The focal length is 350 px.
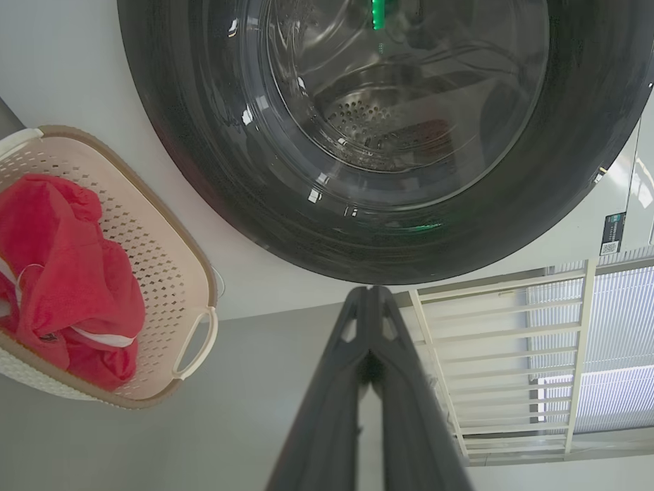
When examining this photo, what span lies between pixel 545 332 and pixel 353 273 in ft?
5.459

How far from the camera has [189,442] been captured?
64.7 centimetres

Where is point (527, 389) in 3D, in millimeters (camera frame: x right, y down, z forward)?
(1263, 907, 1968)

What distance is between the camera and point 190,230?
52.9 cm

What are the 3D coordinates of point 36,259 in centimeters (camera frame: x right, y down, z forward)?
(-29.9, 1.5, 38.0)

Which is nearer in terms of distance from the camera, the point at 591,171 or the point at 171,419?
the point at 591,171

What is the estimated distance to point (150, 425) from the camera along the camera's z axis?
1.900 feet

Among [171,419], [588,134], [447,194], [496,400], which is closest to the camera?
[588,134]

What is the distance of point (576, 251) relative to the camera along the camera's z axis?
1.348 feet

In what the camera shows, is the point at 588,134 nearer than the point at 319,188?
Yes

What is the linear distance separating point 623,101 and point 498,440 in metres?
2.719

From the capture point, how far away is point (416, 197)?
0.447 meters

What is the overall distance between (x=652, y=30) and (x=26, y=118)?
0.669 m

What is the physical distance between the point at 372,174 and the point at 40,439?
1.740 ft

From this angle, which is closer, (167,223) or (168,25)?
(168,25)

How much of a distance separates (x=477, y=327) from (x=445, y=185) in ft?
5.180

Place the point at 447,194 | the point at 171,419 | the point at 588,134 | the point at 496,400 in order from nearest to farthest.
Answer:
1. the point at 588,134
2. the point at 447,194
3. the point at 171,419
4. the point at 496,400

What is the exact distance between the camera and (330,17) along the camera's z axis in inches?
14.66

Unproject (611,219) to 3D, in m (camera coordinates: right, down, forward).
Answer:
(0.353, -0.033, 0.383)

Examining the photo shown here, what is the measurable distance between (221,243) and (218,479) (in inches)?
20.36

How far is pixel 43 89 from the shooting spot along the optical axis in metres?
0.428

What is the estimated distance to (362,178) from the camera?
1.525ft

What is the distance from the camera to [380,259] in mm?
461
